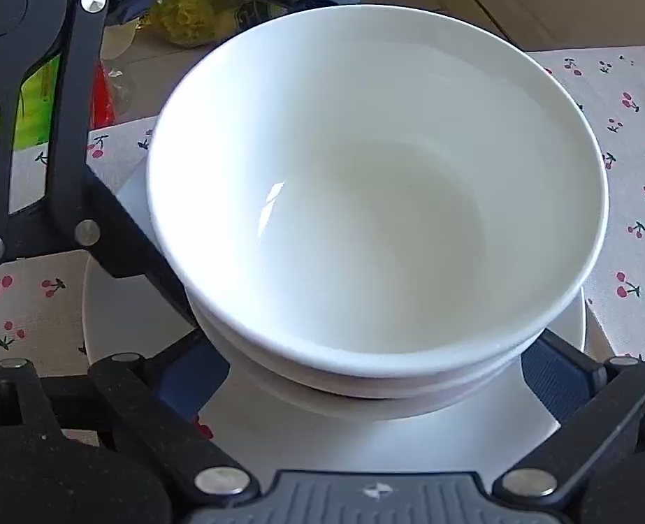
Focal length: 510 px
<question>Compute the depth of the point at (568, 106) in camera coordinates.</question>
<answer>about 0.116 metres</answer>
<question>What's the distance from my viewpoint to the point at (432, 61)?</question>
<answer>about 0.139 metres</answer>
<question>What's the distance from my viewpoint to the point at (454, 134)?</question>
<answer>about 0.144 metres</answer>
